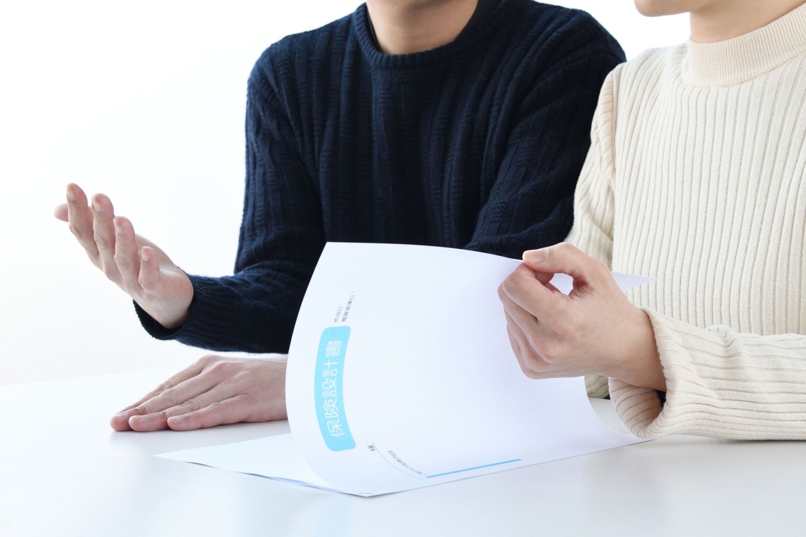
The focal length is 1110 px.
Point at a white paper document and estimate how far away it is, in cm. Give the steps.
Pixel: (413, 380)
Endpoints: (163, 457), (650, 279)
Size in the image = sqrt((650 - 163)**2 + (457 - 279)**2) = 519 px
True size ~ 38.7 cm
Depth = focal length * true size / size in the image = 1110 * 38.7 / 519 = 82.8 cm
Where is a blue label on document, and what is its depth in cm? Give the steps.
Pixel: (331, 389)
Endpoints: (330, 328), (334, 450)
Size in the image = sqrt((334 - 330)**2 + (450 - 328)**2) = 122 px
True size ~ 9.0 cm
Depth = focal length * true size / size in the image = 1110 * 9.0 / 122 = 81.9 cm
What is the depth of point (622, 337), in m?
0.875
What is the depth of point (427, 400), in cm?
84.6
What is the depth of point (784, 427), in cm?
93.5
